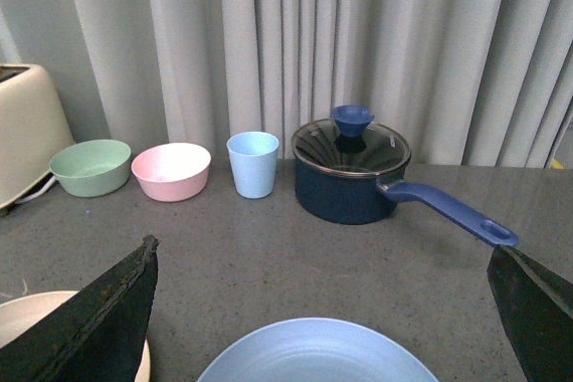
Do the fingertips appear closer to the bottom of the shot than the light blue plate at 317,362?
No.
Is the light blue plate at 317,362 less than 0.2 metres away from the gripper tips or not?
No.
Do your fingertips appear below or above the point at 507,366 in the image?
Above.
